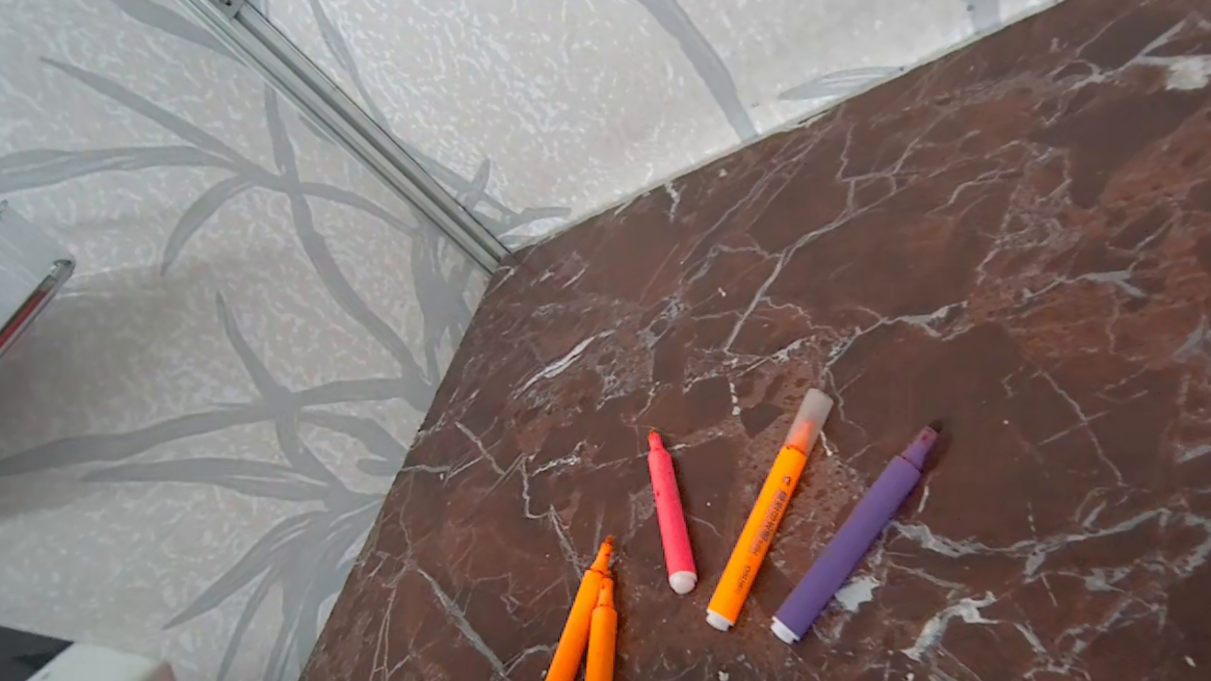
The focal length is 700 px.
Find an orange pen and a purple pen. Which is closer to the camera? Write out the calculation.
Orange pen: pixel (743, 567), depth ≈ 36.5 cm
Purple pen: pixel (896, 485), depth ≈ 33.1 cm
Comparison: 33.1 < 36.5
Closer: purple pen
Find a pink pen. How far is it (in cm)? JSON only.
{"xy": [681, 562], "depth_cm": 39.6}
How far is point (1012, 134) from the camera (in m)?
0.40
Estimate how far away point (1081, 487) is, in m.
0.29
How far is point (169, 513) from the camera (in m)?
0.66
